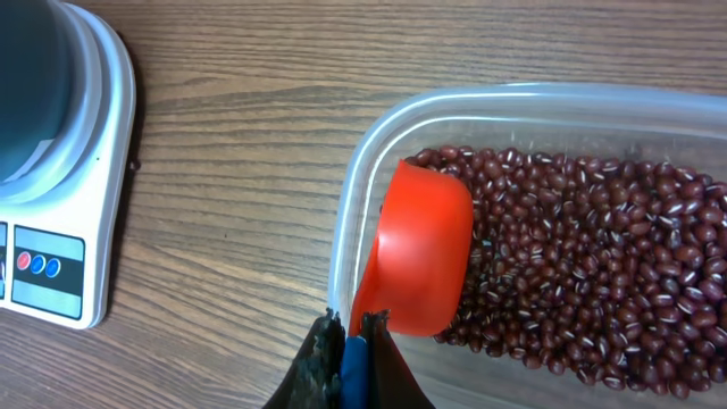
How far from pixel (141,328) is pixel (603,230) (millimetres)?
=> about 276 millimetres
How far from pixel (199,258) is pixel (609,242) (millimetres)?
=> about 227 millimetres
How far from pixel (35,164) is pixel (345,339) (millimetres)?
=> about 252 millimetres
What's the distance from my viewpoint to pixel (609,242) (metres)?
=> about 0.153 metres
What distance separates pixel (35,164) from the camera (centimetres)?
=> about 22.7 centimetres
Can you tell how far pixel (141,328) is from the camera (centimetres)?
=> about 24.6 centimetres
